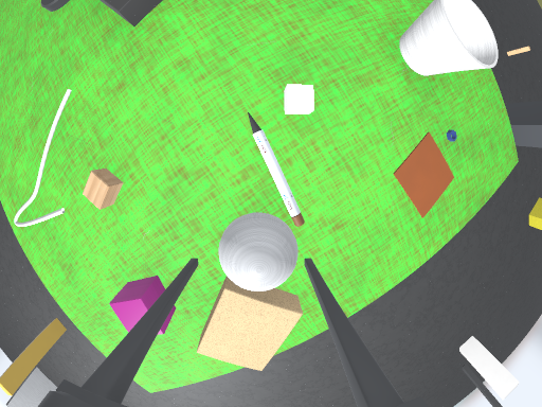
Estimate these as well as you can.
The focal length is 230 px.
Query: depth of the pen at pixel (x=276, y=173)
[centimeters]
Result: 20.0 centimeters.
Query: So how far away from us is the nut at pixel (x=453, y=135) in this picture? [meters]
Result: 0.209 meters.
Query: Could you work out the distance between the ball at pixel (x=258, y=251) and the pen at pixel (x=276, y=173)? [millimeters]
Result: 75 millimeters.
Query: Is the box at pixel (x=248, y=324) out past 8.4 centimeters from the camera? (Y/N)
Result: Y.
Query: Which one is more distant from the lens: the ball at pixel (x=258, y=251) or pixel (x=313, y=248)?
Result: Pixel (x=313, y=248).
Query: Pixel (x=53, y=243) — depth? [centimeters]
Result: 20.9 centimeters.
